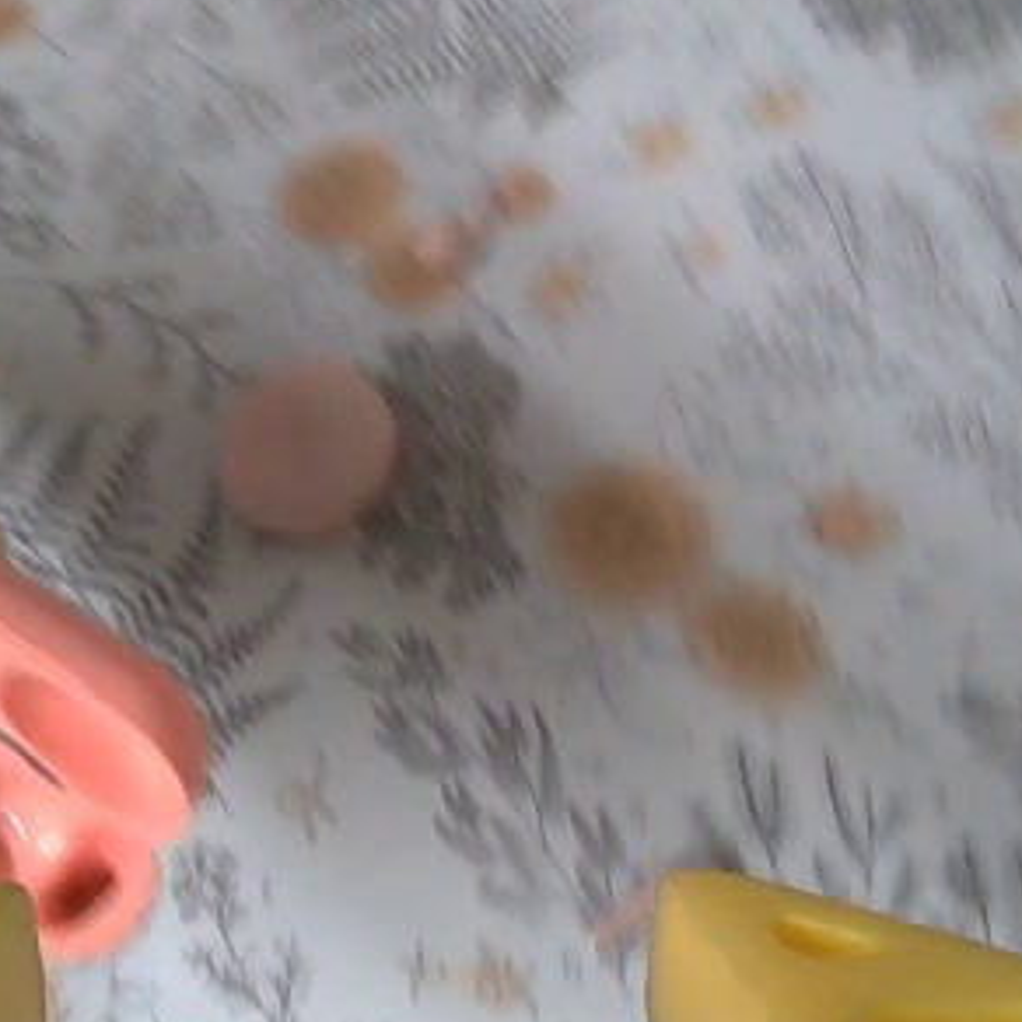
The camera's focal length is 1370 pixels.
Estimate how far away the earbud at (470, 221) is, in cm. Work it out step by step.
Real size ≈ 3.9 cm
Endpoints: (429, 263), (516, 176)
Apparent size = √((516 - 429)² + (263 - 176)²) = 123 px
Depth = focal length × real size / apparent size = 1370 × 3.9 / 123 = 43.4 cm
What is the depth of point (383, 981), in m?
0.304
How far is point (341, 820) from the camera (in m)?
0.325
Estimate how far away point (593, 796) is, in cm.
31.3
